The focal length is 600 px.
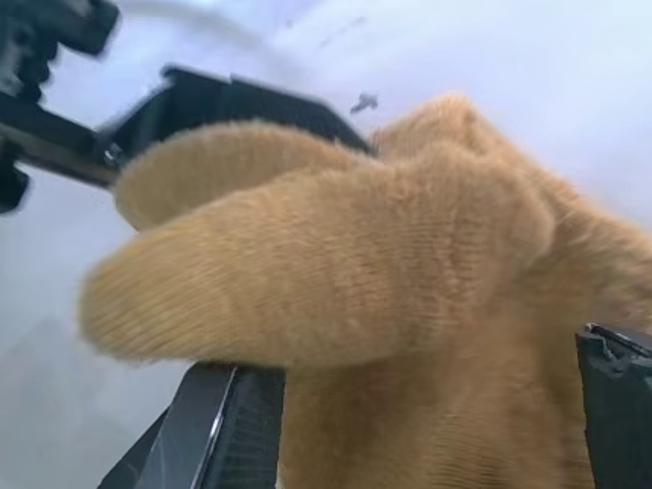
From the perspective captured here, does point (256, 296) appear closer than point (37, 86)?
Yes

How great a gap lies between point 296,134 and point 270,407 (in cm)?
4.6

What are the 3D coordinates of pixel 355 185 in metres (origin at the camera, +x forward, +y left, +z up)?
(0.089, -0.004, 0.009)

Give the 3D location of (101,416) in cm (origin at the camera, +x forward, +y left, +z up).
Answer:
(16.0, 5.9, -4.6)

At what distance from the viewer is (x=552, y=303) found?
0.117m

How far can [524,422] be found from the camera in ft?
0.342

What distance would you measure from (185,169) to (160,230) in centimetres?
2.8

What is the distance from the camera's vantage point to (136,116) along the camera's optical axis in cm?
13.9

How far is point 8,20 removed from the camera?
0.122 meters

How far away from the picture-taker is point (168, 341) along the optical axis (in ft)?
0.252

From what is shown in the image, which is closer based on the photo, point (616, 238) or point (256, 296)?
point (256, 296)

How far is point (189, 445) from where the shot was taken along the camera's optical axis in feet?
0.218

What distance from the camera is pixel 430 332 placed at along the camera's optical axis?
0.093 metres

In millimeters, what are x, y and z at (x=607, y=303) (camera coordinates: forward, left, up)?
(115, -56, -12)

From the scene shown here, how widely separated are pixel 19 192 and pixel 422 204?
8.6 centimetres

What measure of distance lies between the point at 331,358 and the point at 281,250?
0.017 meters

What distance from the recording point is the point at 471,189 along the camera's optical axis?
0.307 ft

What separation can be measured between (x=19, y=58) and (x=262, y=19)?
4.63 inches

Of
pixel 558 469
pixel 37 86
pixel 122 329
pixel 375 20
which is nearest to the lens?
pixel 122 329

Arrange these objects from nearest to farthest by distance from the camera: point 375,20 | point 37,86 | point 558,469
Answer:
point 558,469
point 37,86
point 375,20

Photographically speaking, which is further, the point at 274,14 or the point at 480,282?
the point at 274,14

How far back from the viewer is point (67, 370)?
0.563 feet

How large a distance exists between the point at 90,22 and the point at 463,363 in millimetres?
106
